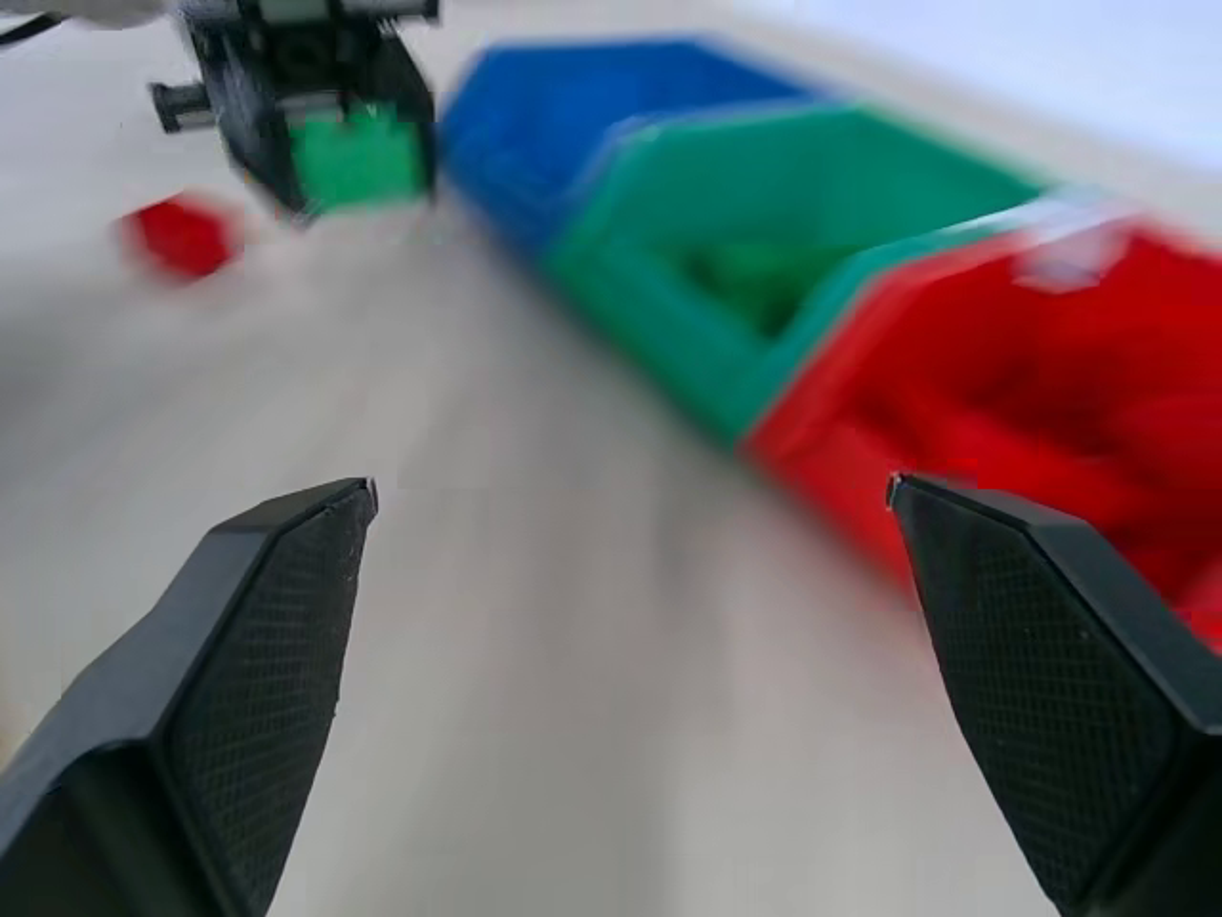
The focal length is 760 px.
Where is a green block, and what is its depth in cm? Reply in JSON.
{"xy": [358, 161], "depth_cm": 21.2}
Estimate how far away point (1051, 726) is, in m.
0.068
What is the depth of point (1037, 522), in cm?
7.5
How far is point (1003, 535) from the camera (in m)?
0.076
